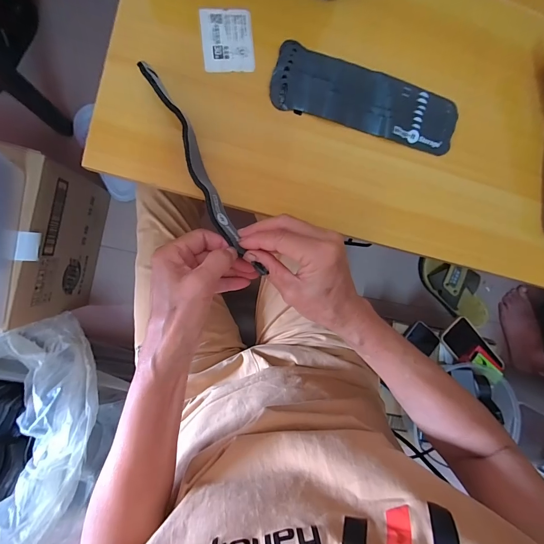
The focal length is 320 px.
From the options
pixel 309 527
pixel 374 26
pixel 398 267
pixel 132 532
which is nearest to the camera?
pixel 309 527

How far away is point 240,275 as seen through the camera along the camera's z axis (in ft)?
0.995

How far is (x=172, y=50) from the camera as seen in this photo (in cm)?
29.5

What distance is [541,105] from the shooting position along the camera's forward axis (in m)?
0.361

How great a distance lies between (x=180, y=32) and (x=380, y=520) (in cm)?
43.1

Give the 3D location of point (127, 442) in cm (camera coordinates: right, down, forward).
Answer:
(-11.4, 13.4, 24.9)

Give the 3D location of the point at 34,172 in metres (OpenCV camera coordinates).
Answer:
(-0.361, -0.151, 0.480)

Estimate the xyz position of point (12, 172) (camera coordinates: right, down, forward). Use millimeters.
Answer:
(-371, -142, 451)

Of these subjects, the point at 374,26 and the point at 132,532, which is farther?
the point at 374,26

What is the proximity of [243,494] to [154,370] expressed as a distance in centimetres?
12.0

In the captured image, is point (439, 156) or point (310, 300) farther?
point (439, 156)

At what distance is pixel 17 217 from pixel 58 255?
0.397ft

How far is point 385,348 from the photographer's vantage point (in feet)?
0.928

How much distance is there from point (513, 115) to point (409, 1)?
0.175 m

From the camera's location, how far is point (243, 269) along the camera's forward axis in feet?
0.993

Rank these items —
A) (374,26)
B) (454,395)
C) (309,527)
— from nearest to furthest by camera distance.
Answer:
(309,527)
(454,395)
(374,26)

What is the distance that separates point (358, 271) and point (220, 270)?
66.4 cm

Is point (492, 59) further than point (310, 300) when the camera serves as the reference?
Yes

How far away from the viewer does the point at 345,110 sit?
12.83 inches

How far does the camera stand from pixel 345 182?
330mm

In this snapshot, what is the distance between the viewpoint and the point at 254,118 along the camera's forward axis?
1.031 feet

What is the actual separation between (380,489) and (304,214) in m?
0.244

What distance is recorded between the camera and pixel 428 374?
0.961 ft
